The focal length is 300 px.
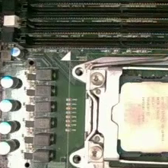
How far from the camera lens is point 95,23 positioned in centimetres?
19.7

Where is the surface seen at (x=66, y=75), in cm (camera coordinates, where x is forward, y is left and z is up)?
(20.1, 1.1, 0.6)

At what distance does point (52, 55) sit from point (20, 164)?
73 mm

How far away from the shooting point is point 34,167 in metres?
0.20

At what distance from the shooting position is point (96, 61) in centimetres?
19.7

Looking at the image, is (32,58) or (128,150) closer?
(128,150)

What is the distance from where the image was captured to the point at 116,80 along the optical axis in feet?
0.62

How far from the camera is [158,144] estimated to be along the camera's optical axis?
18.1 cm

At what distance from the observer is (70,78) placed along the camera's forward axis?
0.20m

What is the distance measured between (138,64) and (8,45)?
0.283ft

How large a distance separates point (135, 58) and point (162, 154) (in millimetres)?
63

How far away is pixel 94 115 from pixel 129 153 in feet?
0.11

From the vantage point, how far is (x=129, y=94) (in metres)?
0.19

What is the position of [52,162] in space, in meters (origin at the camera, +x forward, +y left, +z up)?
(0.198, 0.019, -0.050)

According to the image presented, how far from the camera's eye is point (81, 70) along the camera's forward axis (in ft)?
0.66

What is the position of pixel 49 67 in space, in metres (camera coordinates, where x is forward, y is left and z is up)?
(0.203, 0.022, 0.011)

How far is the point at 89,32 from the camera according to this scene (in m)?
0.20

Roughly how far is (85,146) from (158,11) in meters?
0.10

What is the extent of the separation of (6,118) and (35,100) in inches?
0.91
